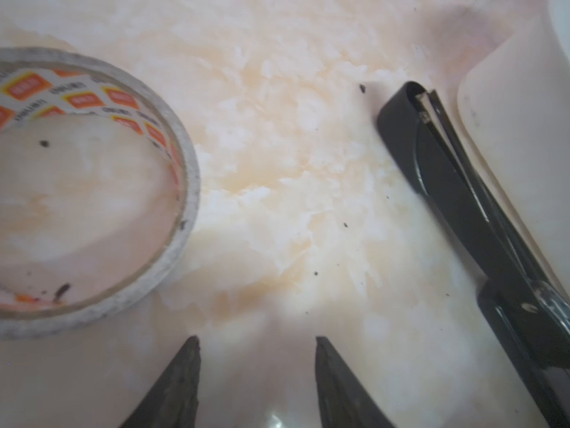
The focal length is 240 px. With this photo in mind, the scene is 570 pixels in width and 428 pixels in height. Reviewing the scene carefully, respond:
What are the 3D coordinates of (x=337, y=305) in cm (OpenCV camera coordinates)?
(2.7, 4.5, 13.1)

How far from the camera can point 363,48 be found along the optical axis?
0.633ft

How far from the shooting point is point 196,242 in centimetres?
10.6

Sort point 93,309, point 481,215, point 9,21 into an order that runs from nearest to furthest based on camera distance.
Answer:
point 93,309, point 9,21, point 481,215

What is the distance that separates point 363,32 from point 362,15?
0.02 m

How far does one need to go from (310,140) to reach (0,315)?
147 mm

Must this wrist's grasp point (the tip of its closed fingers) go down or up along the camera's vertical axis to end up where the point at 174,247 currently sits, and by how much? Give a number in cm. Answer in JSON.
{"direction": "up", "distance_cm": 4.0}

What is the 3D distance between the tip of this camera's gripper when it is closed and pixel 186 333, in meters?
0.03

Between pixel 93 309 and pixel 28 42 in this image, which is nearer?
pixel 93 309

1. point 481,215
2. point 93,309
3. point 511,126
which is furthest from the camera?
point 511,126

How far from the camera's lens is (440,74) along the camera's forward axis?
0.23 meters

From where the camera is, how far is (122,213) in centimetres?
9.5

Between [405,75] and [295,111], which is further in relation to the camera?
[405,75]

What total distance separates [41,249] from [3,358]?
3.5 cm

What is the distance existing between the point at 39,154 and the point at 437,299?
22.1 centimetres

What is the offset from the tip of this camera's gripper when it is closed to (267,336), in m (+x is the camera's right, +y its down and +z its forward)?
(0.004, 0.002, 0.017)

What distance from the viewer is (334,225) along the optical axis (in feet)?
0.47

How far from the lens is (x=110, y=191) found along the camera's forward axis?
0.10 m

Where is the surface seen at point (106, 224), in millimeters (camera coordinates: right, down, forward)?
(-74, 4, 91)

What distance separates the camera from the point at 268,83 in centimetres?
14.5

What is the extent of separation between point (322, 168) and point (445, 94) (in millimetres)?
155

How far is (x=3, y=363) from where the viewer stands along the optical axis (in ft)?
0.23

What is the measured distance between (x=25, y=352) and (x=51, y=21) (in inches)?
5.25

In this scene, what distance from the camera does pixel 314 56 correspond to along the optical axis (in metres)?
0.17

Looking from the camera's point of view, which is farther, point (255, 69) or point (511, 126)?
point (511, 126)

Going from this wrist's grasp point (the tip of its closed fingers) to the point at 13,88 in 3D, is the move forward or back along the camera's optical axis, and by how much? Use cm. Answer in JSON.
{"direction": "back", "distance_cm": 1.9}

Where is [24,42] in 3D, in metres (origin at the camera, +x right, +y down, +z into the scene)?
(-0.115, -0.071, 0.092)
